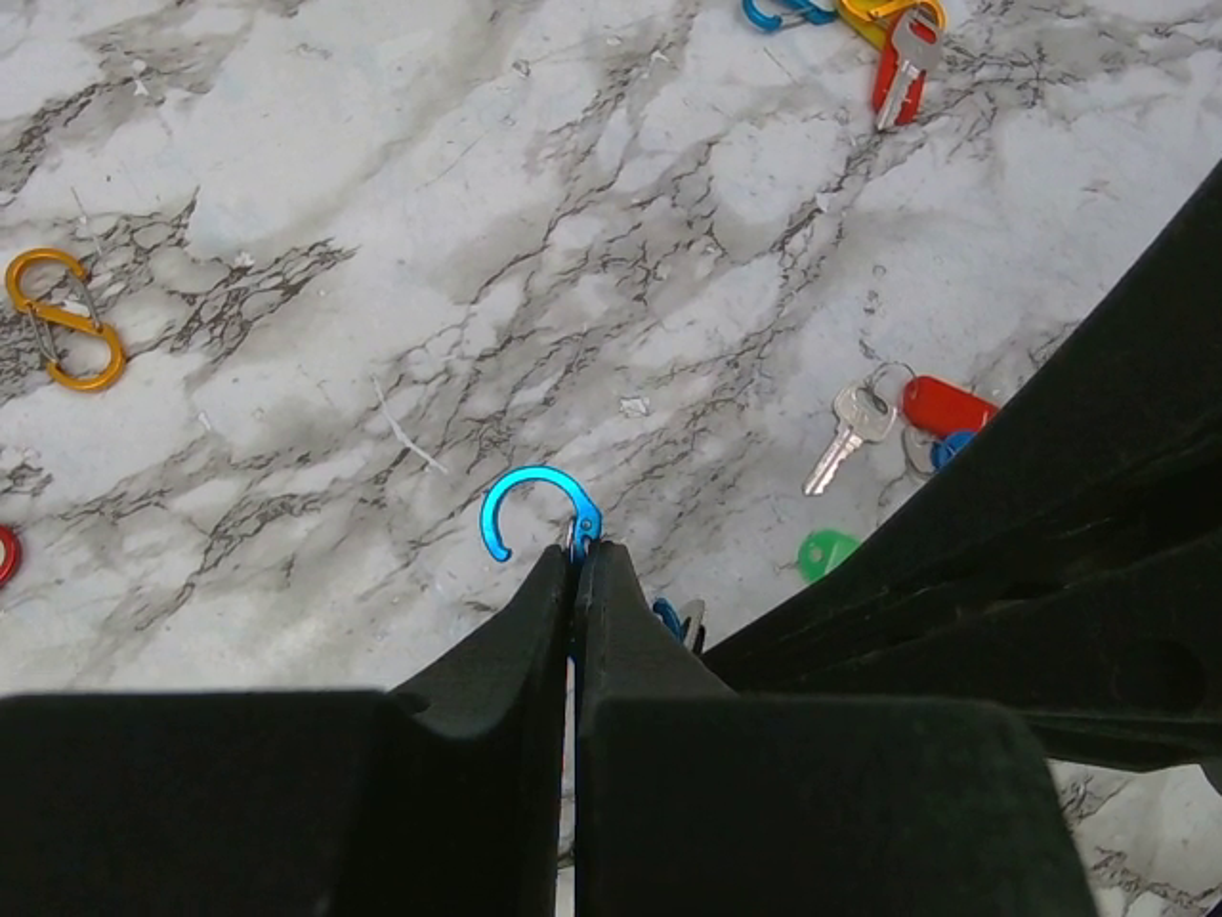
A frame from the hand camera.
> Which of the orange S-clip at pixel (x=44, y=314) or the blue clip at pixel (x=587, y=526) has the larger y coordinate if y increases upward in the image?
the orange S-clip
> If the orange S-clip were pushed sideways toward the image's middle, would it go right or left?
right
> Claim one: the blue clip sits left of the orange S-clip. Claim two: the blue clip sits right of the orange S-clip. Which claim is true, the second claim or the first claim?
the second claim
